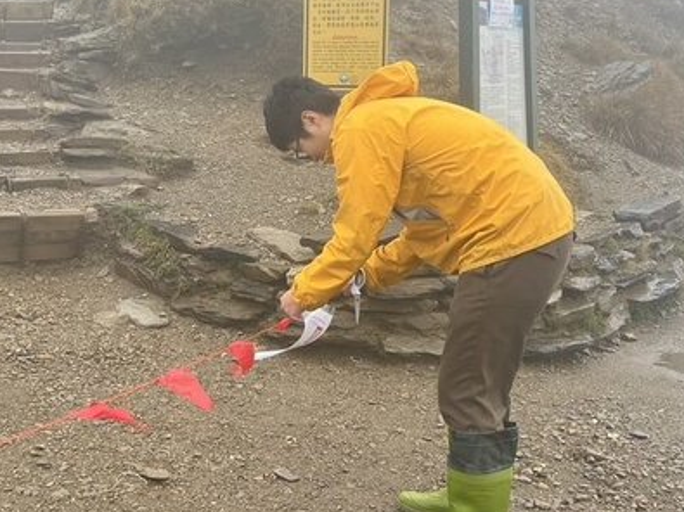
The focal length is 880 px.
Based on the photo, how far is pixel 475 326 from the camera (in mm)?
2945

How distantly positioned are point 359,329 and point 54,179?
9.56ft

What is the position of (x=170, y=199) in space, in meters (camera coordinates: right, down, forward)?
(-1.28, -0.42, 6.43)

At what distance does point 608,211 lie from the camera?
7.84m

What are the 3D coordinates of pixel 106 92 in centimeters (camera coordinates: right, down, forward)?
(-244, -169, 886)

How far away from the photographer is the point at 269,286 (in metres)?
5.29

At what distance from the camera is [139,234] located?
5.79 metres

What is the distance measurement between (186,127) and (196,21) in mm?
1633

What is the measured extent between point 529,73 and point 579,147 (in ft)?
10.5

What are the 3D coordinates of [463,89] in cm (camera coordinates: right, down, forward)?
(78, -109, 578)

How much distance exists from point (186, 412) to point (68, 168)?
354cm

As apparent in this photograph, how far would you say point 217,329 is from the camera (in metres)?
5.18

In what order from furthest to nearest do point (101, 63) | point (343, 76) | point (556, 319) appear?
1. point (101, 63)
2. point (343, 76)
3. point (556, 319)

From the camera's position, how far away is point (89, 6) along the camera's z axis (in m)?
10.1

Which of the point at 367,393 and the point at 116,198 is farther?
the point at 116,198

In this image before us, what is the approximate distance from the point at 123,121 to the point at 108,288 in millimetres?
2885

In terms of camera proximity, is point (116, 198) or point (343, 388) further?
point (116, 198)

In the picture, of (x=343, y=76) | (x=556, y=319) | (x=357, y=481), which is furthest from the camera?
(x=343, y=76)

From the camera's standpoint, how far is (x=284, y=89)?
3077 mm

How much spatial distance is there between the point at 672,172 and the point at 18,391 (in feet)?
26.4

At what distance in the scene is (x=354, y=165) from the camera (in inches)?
113

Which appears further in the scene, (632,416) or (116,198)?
(116,198)

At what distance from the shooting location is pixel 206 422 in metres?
4.10
